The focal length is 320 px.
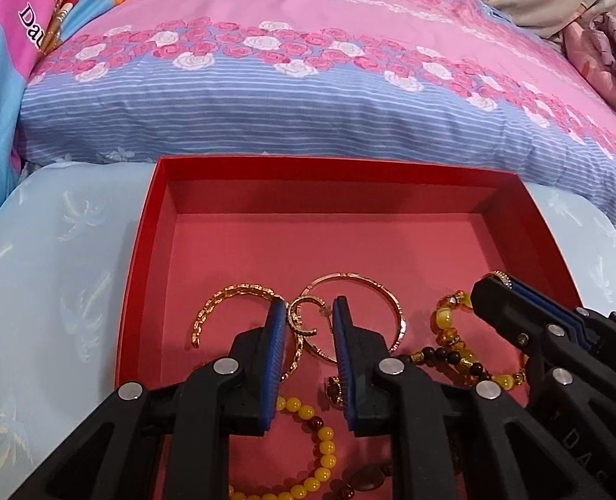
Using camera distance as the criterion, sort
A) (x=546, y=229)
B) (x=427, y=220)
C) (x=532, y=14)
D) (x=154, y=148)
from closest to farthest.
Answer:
(x=546, y=229) < (x=427, y=220) < (x=154, y=148) < (x=532, y=14)

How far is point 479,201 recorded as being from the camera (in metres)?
0.21

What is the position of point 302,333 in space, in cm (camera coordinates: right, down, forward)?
(-0.3, 4.4, 16.2)

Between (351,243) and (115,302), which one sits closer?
(115,302)

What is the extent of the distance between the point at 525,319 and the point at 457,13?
75.1 cm

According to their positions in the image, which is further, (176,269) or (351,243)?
(351,243)

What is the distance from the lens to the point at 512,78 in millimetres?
351

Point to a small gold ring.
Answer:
(302,327)

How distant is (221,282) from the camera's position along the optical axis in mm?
173

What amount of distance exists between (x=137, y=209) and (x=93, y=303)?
71 mm

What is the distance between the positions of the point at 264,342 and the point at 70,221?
18.1cm

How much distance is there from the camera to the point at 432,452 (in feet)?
0.17

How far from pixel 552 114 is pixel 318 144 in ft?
1.15

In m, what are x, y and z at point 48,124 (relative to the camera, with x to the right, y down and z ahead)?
(-0.246, -0.111, 0.207)

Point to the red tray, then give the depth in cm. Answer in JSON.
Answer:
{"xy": [137, 249], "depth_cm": 12.5}

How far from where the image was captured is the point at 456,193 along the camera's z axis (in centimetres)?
20.4

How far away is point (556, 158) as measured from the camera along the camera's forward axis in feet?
0.90

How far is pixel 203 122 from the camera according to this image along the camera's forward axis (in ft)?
0.77

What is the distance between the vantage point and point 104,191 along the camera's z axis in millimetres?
196
